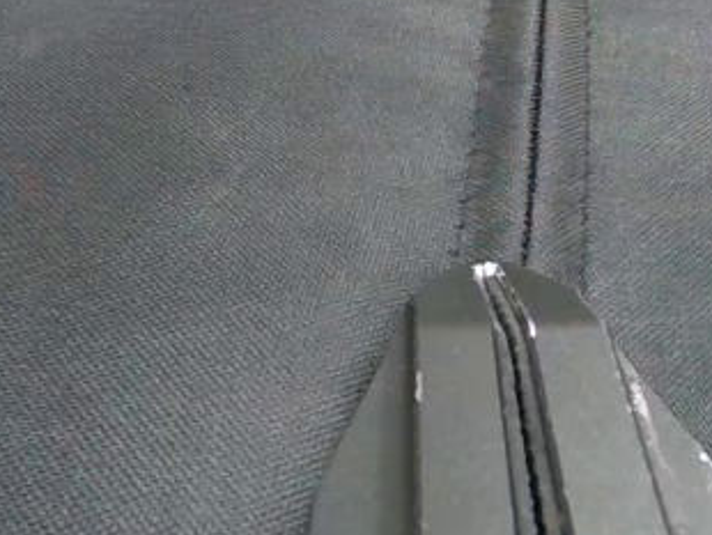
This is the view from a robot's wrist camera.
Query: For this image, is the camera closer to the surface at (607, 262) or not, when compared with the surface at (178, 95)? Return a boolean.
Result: true
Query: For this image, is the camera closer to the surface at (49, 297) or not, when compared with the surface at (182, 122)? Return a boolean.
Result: true
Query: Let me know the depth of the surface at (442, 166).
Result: approximately 118 mm
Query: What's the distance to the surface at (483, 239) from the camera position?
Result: approximately 108 mm
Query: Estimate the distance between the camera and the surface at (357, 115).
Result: approximately 125 mm
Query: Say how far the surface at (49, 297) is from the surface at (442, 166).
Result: approximately 51 mm
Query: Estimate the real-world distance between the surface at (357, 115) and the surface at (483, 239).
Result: approximately 29 mm
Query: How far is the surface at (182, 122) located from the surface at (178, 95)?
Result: approximately 7 mm
